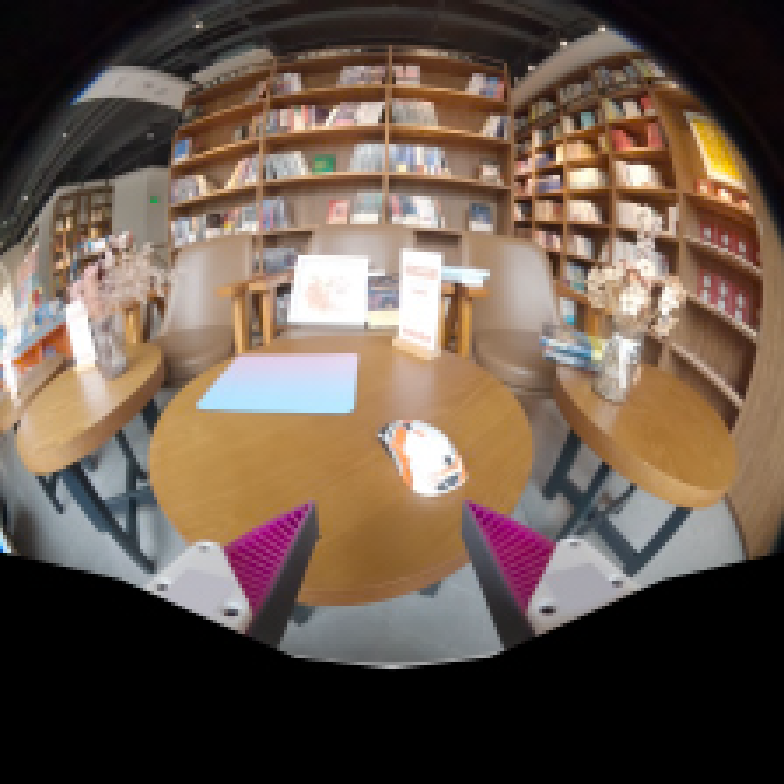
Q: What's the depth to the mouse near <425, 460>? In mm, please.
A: 317 mm.
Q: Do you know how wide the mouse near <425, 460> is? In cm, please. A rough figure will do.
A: 7 cm.
